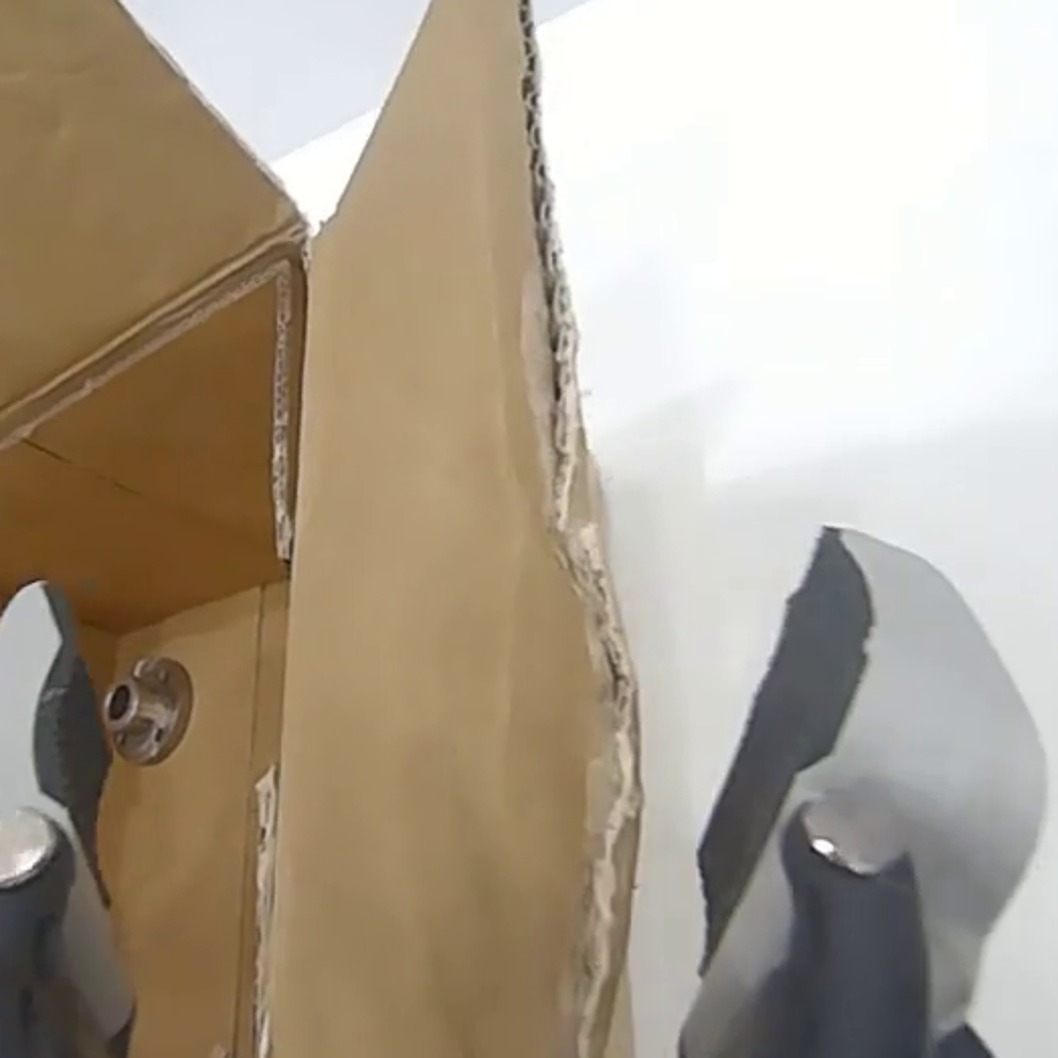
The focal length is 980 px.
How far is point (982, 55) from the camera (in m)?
0.32
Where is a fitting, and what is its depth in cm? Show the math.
Position in the image: (146, 709)
Opposite edges: (148, 658), (148, 765)
Span in the image = 765 - 658 = 107 px
Real span: about 5.5 cm
Depth = focal length * real span / span in the image = 980 * 5.5 / 107 = 50.4 cm
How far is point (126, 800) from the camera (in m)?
0.50
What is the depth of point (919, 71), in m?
0.33
